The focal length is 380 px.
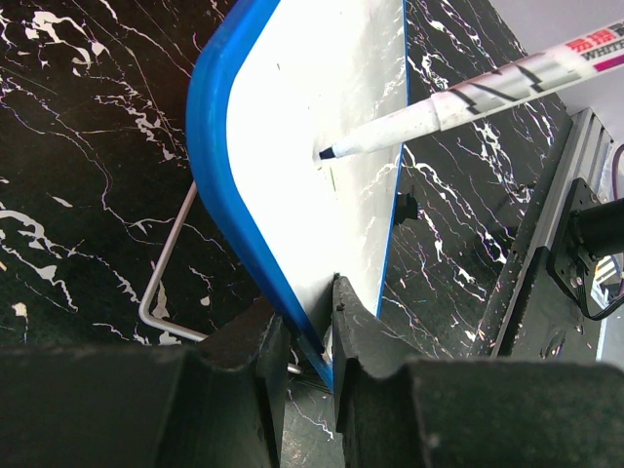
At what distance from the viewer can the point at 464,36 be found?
0.50 meters

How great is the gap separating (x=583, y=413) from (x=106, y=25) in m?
0.31

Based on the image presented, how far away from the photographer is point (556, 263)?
0.43 meters

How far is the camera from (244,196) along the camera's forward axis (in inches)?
3.30

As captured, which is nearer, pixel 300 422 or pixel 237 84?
pixel 237 84

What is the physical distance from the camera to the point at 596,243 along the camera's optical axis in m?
0.46

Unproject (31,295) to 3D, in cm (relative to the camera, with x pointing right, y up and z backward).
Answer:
(-13.9, -2.9, -18.6)

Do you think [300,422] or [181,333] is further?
[300,422]

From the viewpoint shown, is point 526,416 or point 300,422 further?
point 300,422

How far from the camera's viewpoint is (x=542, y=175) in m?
0.50

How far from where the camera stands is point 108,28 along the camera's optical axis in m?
0.25

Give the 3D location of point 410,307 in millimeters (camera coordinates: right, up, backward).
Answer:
(80, -57, -310)

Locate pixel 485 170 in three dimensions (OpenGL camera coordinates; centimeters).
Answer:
(19.4, 7.6, -42.8)

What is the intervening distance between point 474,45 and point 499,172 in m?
0.19

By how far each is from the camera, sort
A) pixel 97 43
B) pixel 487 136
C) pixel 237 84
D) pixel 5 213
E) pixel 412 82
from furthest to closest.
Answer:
pixel 487 136 > pixel 412 82 > pixel 97 43 > pixel 5 213 > pixel 237 84

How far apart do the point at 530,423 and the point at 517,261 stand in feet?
1.42

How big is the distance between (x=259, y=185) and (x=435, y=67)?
1.390 ft

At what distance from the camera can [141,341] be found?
0.20 meters

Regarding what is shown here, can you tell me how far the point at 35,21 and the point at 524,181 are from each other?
0.49 m

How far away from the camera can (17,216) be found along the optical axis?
0.19m

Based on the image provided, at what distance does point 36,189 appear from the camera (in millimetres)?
200

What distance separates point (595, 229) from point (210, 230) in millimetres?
459

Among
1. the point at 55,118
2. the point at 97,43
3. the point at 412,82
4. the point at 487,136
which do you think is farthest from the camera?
the point at 487,136
